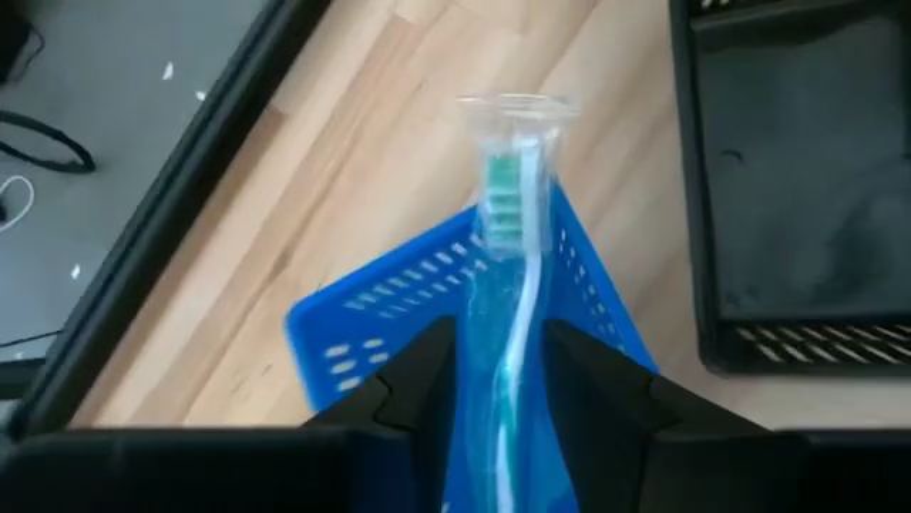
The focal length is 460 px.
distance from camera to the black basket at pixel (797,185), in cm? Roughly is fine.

18

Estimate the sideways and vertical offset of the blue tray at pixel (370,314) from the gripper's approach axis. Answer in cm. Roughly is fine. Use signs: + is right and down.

-5, 4

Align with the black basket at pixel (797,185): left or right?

right

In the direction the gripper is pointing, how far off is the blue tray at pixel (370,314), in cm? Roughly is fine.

9

